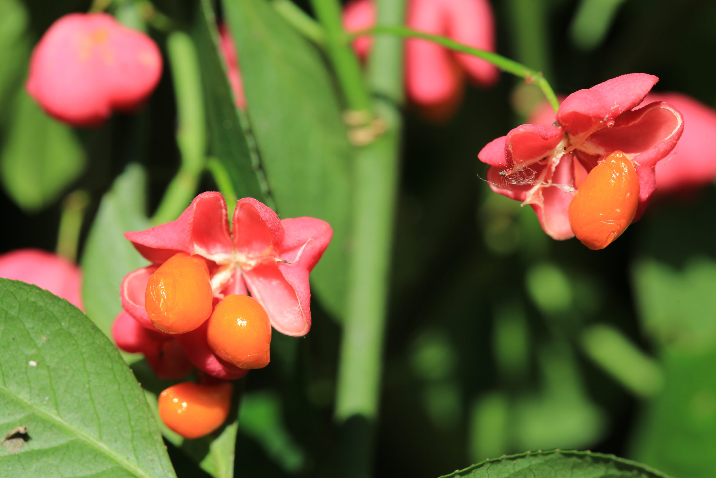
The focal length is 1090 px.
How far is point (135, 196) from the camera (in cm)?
10.9
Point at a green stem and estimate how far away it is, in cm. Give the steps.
Pixel: (470, 51)
Endpoints: (352, 34), (556, 96)
Size in pixels = √((556 − 352)² + (96 − 34)²) = 213 px
True size ≈ 1.6 cm
Depth = focal length × true size ÷ size in pixels = 1090 × 1.6 ÷ 213 = 8.2 cm
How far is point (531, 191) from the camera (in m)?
0.079
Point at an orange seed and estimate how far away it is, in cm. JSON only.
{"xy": [605, 202], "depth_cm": 7.4}
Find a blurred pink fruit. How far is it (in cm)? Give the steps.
Pixel: (91, 68)
Endpoints: (27, 79), (160, 58)
Size in pixels = √((160 − 27)² + (79 − 58)²) = 135 px
True size ≈ 1.3 cm
Depth = focal length × true size ÷ size in pixels = 1090 × 1.3 ÷ 135 = 10.5 cm
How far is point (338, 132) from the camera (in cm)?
10.8
